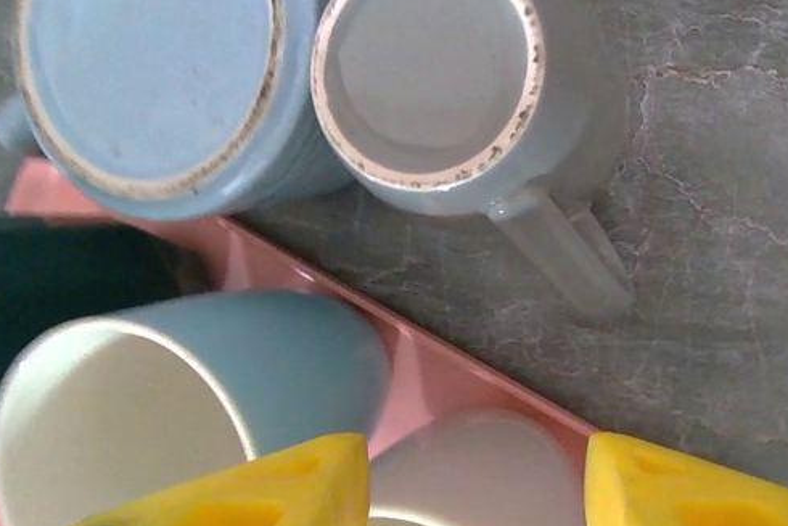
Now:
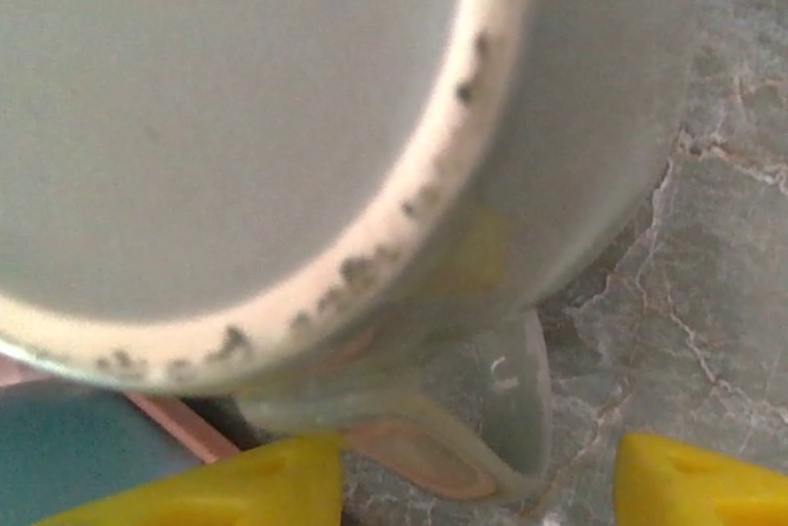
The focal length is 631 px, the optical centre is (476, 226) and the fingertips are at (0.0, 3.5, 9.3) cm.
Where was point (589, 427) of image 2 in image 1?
[630, 258]
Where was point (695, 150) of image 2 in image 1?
[659, 74]
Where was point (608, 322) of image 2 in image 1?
[629, 188]
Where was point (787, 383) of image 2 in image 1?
[744, 201]
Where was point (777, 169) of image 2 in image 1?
[708, 74]
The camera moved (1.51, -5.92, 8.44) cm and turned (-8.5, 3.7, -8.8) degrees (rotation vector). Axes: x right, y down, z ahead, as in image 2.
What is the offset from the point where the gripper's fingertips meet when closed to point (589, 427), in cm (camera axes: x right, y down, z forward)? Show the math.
In image 1: (630, 258)
Lens distortion: small
Without the rotation = (630, 258) rotated by (8.5, -3.7, 8.8) degrees = (588, 185)
Parallax in y = 185 - 427 = -242 px
Pixels from centre = 185 - 226 = -41 px
Depth = (focal length · move down - pixels from centre · move ahead) / parallax = (631 · (-5.92) - (-41) · 8.44) / (-242) = (-3735.52 - (-346.04)) / (-242) = -3389.48 / (-242) = 14.0 cm
Right of the camera = (x - centre x) · depth / focal length = (589 - 476) · 14.0 / 631 = 2.5 cm
Down from the camera = (y - centre y) · depth / focal length = (427 - 226) · 14.0 / 631 = 4.5 cm
Offset = (right, down, depth) - fingertips = (2.5, 4.5, 14.0) - (0.0, 3.5, 9.3) = (2.5, 1.0, 4.7) cm
Would the fingertips close on that exact spot? no
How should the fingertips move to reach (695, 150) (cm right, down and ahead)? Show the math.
In image 1: (659, 74)
Lens distortion: small
Without the rotation = (659, 74) rotated by (8.5, -3.7, 8.8) degrees = (652, 3)
Parallax in y = 3 - 150 = -147 px
Pixels from centre = 3 - 226 = -223 px
Depth = (focal length · move down - pixels from centre · move ahead) / parallax = (631 · (-5.92) - (-223) · 8.44) / (-147) = (-3735.52 - (-1882.12)) / (-147) = -1853.4 / (-147) = 12.6 cm
Right of the camera = (x - centre x) · depth / focal length = (695 - 476) · 12.6 / 631 = 4.4 cm
Down from the camera = (y - centre y) · depth / focal length = (150 - 226) · 12.6 / 631 = -1.5 cm
Offset = (right, down, depth) - fingertips = (4.4, -1.5, 12.6) - (0.0, 3.5, 9.3) = (4.4, -5.0, 3.3) cm
Would the fingertips close on that exact spot? no
